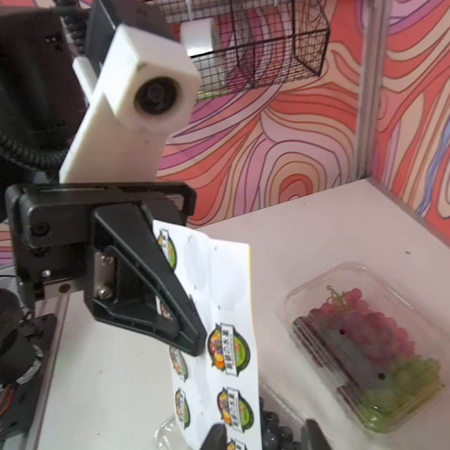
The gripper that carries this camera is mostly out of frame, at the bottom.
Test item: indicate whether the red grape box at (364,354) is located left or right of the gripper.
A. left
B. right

B

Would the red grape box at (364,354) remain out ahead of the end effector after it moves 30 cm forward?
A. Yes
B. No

B

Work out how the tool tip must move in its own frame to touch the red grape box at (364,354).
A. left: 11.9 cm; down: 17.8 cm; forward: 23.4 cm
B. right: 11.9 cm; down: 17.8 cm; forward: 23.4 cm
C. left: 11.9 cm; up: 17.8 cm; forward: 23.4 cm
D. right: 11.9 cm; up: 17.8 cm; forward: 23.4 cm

B

